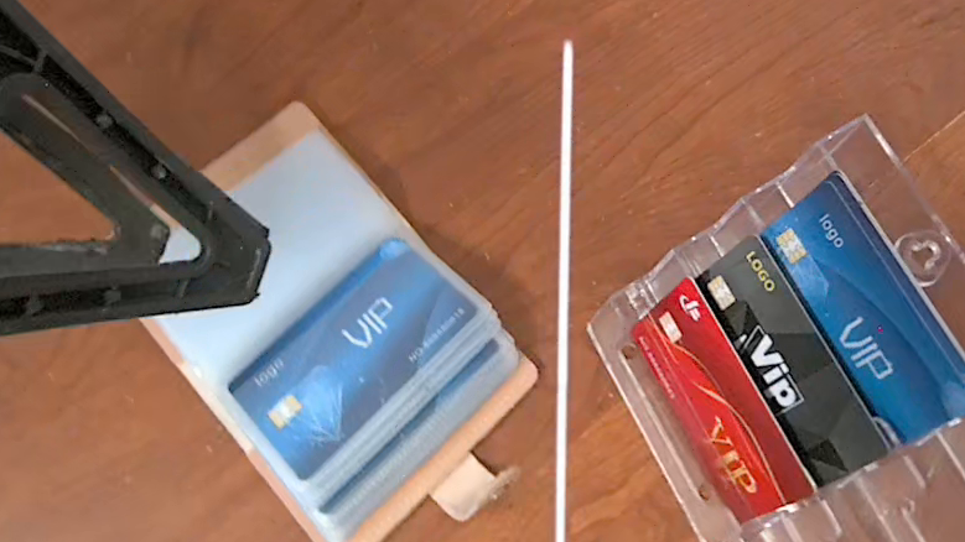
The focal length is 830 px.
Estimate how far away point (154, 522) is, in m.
0.315
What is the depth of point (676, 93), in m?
0.412
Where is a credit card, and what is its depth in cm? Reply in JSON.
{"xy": [907, 366], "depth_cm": 29.4}
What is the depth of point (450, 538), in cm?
32.5
